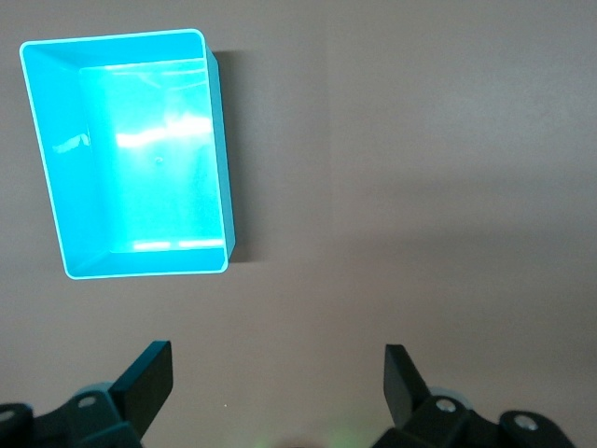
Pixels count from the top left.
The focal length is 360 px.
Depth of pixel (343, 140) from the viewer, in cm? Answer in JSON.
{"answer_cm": 56.9}
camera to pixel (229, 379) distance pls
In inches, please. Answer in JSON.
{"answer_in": 26.2}
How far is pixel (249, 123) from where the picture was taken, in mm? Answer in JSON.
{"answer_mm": 567}
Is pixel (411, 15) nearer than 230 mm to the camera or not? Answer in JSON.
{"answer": false}
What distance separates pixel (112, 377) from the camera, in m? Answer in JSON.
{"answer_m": 0.670}
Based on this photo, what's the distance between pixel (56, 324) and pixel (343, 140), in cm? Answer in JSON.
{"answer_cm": 60.4}
